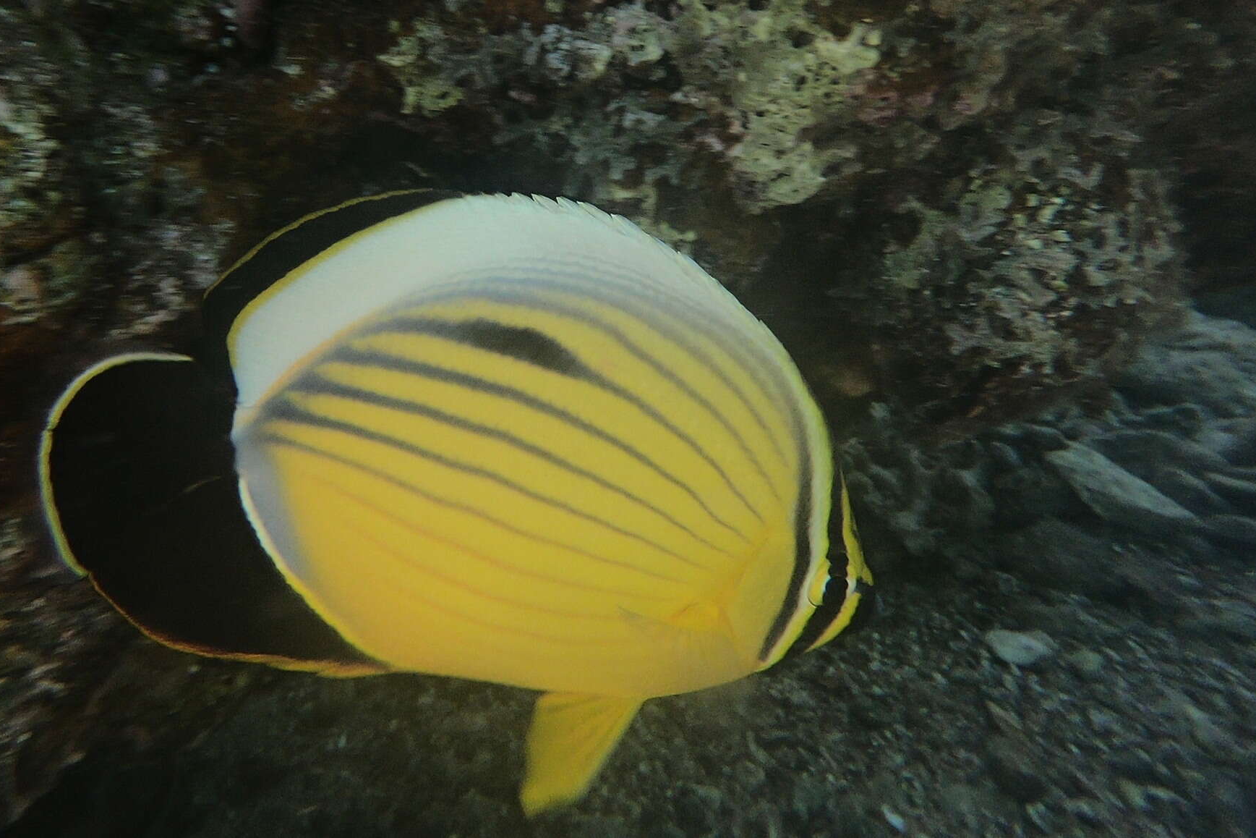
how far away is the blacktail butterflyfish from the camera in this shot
Around 126 millimetres.

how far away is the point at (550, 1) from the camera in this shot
Around 190 millimetres.

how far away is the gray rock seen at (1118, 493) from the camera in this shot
Around 248 millimetres.

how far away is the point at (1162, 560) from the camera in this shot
Around 231 millimetres.

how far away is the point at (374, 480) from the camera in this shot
Around 125 millimetres.

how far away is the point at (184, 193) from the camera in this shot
Around 176 millimetres.

